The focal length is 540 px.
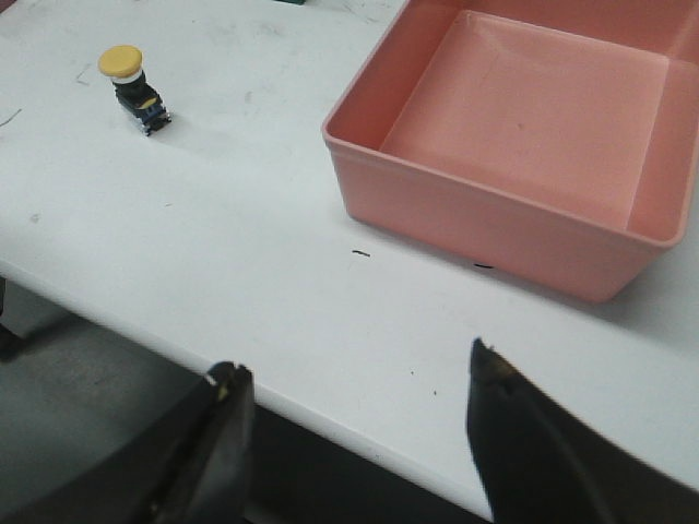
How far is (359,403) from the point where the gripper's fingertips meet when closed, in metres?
0.27

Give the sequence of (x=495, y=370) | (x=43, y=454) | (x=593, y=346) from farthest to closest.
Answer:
1. (x=43, y=454)
2. (x=593, y=346)
3. (x=495, y=370)

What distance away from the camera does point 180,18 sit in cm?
61.8

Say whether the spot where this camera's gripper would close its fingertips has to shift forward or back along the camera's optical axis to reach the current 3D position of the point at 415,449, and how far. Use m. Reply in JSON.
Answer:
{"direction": "forward", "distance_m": 0.240}

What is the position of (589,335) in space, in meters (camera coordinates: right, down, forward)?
(0.176, 0.062, 0.391)

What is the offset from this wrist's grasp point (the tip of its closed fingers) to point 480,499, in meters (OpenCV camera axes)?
(0.080, 0.124, 0.221)

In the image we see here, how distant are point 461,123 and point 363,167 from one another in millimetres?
165

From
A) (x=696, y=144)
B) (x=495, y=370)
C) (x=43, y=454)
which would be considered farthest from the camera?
(x=43, y=454)

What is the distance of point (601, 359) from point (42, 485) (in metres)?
1.12

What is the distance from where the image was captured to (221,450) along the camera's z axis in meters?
0.09

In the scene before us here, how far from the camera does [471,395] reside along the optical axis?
110 millimetres

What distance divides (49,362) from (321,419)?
1077 millimetres

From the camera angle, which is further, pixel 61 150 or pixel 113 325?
pixel 61 150

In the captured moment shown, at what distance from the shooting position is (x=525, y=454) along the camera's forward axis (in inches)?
3.22

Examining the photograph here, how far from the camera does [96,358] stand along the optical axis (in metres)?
1.22

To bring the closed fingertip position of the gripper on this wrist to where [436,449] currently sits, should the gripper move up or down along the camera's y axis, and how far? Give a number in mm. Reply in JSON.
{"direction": "down", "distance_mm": 100}

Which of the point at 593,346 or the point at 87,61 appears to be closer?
the point at 593,346

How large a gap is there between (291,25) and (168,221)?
27.7cm

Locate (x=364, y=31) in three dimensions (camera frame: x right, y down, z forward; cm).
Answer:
(2.0, -23.8, 58.9)

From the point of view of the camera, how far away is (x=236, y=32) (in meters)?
0.60

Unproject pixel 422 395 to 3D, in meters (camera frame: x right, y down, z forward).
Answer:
(0.053, 0.102, 0.374)

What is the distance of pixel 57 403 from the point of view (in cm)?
116.9

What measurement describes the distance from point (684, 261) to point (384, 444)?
0.27 m

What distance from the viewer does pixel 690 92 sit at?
421 mm

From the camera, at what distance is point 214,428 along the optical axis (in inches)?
3.51

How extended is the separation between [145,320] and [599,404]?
1.092 ft

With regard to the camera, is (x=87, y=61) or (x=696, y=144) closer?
(x=696, y=144)
